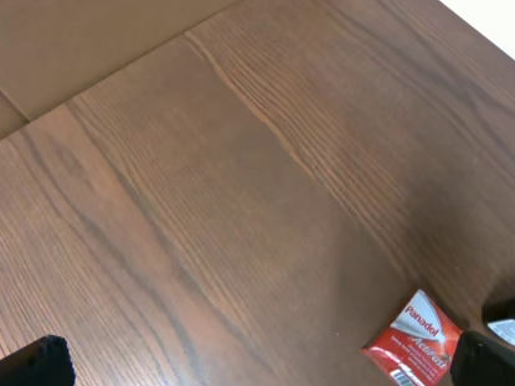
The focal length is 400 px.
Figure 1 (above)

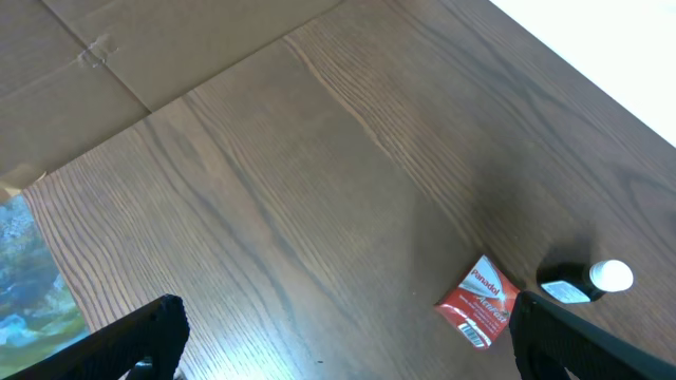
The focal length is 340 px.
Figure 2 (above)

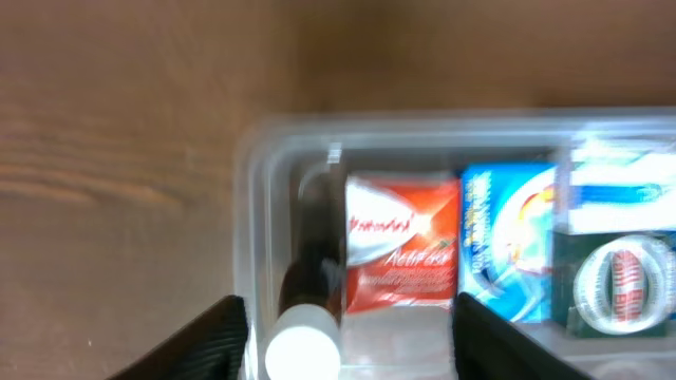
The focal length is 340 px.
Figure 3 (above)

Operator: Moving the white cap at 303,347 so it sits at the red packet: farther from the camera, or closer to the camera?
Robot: farther
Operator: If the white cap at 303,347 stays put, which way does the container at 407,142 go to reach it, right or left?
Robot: left
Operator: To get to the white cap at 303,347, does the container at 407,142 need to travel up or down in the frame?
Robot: down
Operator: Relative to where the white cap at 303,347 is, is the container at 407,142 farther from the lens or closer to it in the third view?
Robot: farther
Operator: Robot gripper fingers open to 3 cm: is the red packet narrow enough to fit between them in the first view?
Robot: No.
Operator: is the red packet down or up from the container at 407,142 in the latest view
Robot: down
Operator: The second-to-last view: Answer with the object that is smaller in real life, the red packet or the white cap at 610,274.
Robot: white cap
